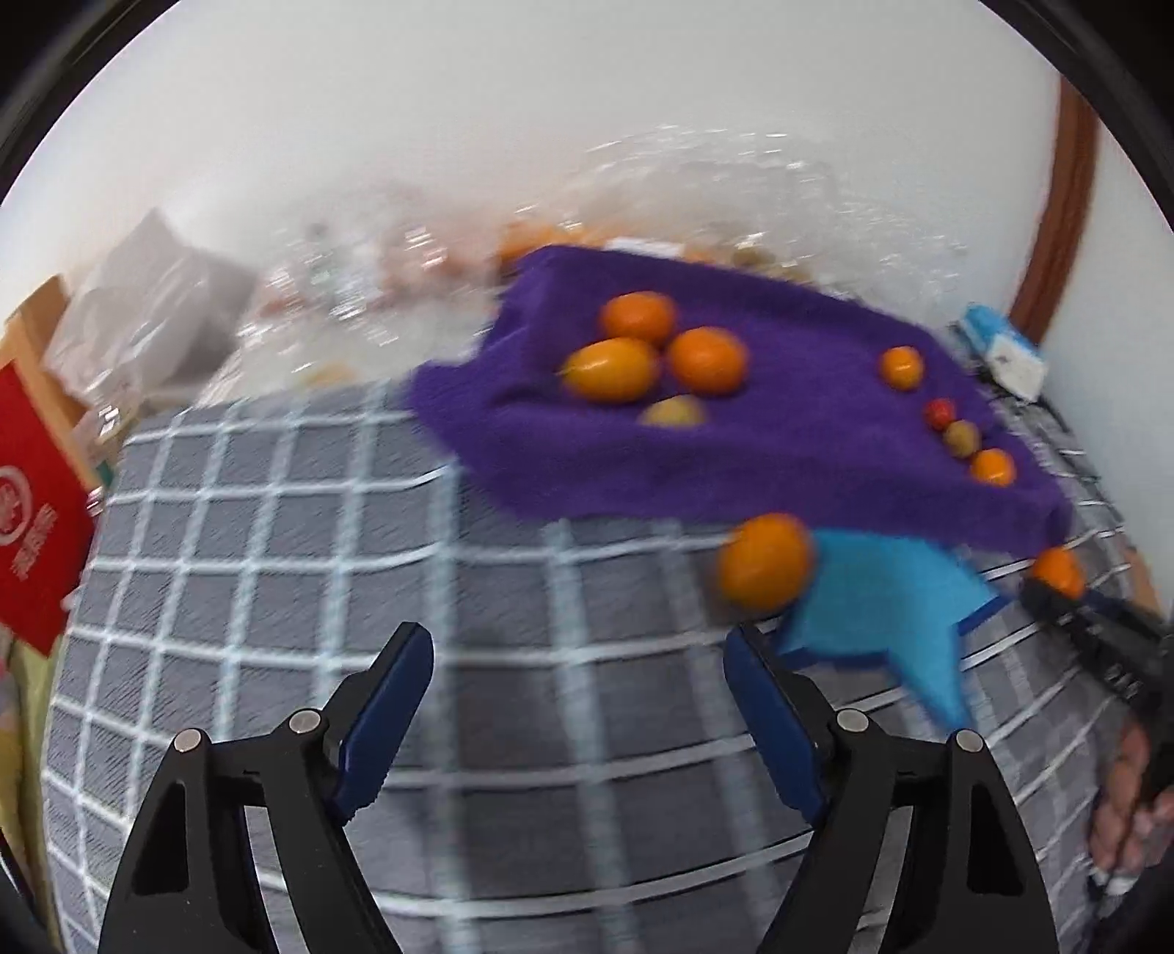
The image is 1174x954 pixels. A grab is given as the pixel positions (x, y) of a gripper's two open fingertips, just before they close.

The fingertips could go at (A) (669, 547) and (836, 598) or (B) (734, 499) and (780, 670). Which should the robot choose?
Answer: A

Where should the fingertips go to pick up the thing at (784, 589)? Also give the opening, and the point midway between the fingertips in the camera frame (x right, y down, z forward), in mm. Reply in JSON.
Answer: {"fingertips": [[698, 539], [814, 622]], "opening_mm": 54, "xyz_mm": [64, 26, 154]}

